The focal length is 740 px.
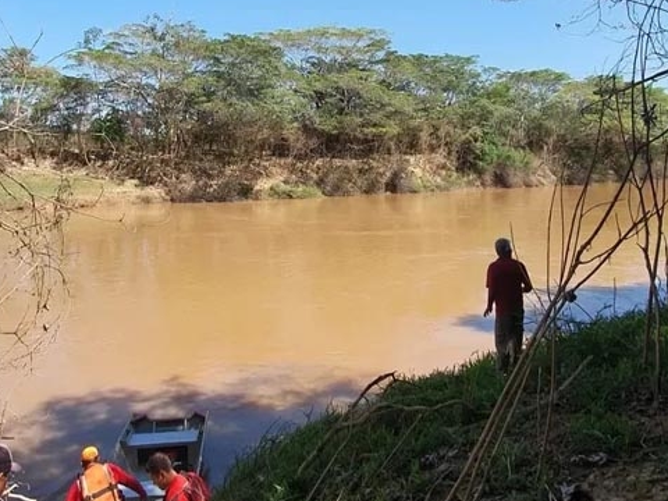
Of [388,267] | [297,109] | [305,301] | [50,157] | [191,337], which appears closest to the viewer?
[50,157]

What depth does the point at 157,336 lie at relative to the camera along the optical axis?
13.8m

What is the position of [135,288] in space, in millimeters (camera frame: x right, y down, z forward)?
(-4898, 949, 18127)

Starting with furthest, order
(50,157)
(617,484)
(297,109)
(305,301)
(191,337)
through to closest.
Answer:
(297,109)
(305,301)
(191,337)
(50,157)
(617,484)

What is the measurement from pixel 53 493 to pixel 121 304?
377 inches

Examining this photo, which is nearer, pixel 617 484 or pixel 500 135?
pixel 617 484

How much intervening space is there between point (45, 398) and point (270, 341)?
4403mm

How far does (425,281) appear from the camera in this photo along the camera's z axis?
1855 centimetres

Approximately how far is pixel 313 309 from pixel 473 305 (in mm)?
3413

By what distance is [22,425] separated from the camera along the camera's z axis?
912 cm

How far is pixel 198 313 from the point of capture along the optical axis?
15.6 metres

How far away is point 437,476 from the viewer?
4065mm

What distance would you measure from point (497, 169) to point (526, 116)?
174 inches

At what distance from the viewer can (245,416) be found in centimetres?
962

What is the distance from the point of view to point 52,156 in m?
4.11

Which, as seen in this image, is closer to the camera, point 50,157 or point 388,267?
point 50,157

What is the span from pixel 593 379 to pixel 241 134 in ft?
118

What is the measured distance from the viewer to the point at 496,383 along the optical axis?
5.94 meters

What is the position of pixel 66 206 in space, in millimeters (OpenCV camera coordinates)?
(-1251, -203, 3447)

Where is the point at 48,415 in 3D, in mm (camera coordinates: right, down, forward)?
(-3779, 2174, 9516)

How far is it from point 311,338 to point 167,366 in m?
2.85

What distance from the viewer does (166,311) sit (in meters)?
15.8
